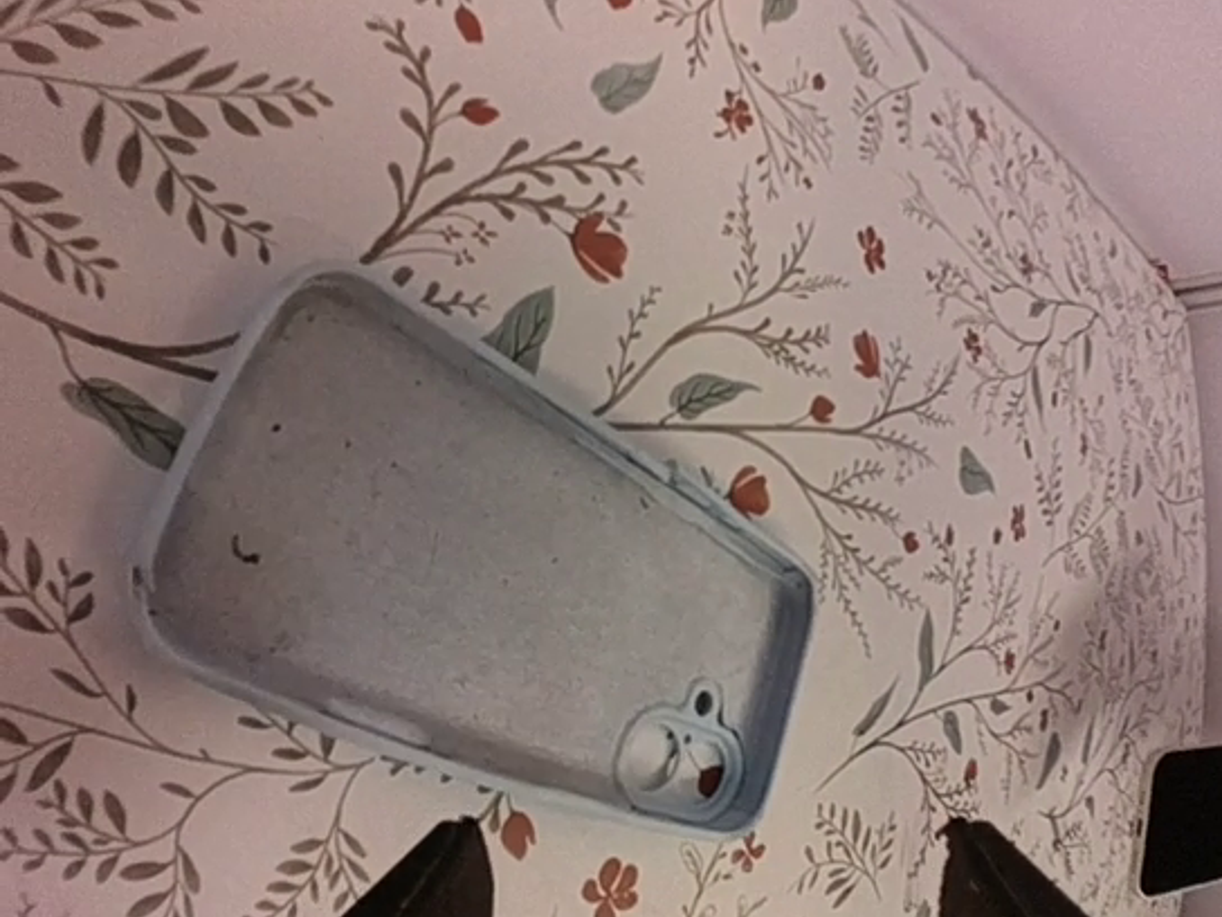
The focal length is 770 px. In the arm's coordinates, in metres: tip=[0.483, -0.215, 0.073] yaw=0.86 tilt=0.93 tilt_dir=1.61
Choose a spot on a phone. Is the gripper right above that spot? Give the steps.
Phone: at (1205, 794)
Spot straight below the gripper: (487, 770)
Gap right in the image ~ 0.307 m
Gap up in the image ~ -0.070 m
Image right, in the arm's axes = (cos(yaw), sin(yaw)) = (cos(0.86), sin(0.86)) = (0.652, 0.758)
Image up, in the arm's axes = (-sin(yaw), cos(yaw)) = (-0.758, 0.652)
Move = gap right * image right + gap up * image up = 0.307 * (0.652, 0.758) + (-0.070) * (-0.758, 0.652) = (0.253, 0.187) m
Goal = tip + move = (0.483, -0.215) + (0.253, 0.187) = (0.736, -0.028) m
Length of the move = sqrt(0.253**2 + 0.187**2) = 0.315 m
Lined up (within 0.02 m)? 0.315 >= 0.02, so no
